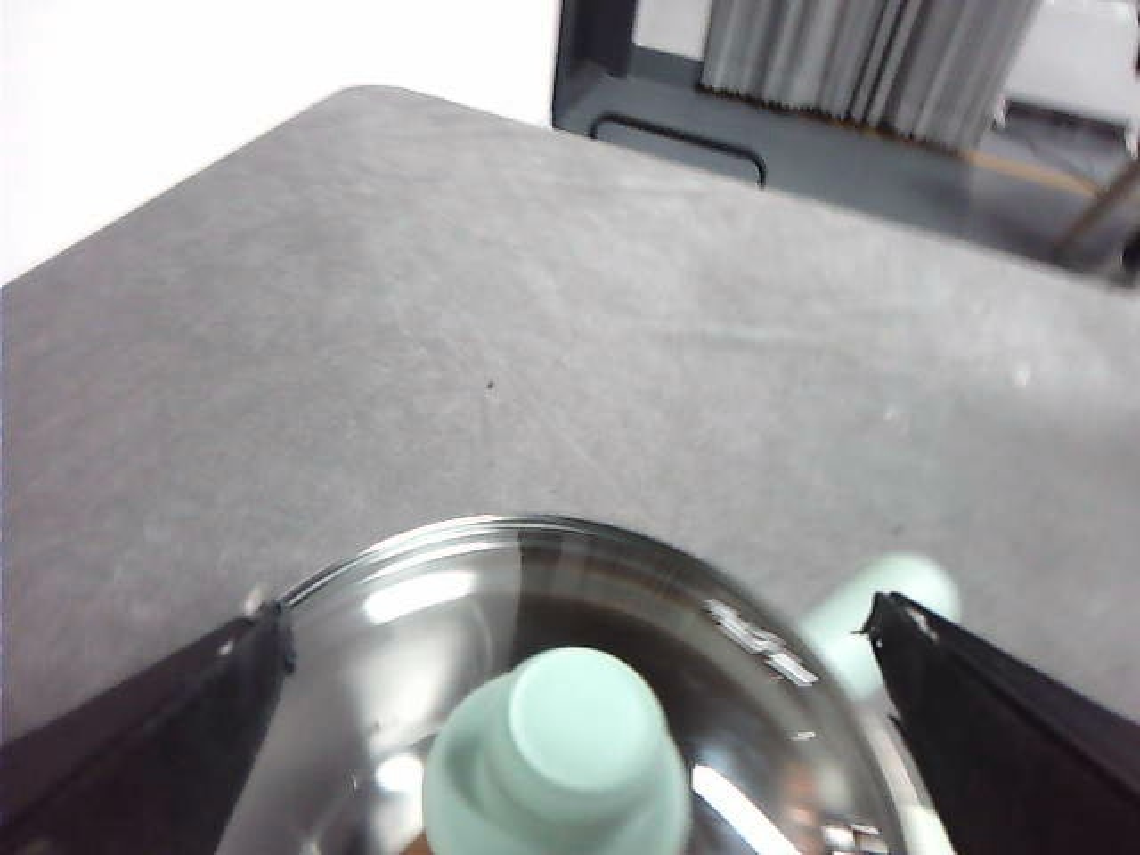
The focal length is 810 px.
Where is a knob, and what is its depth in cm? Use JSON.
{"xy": [567, 756], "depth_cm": 13.2}
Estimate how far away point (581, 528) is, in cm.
21.9
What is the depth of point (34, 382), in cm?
42.8
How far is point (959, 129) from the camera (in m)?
3.006
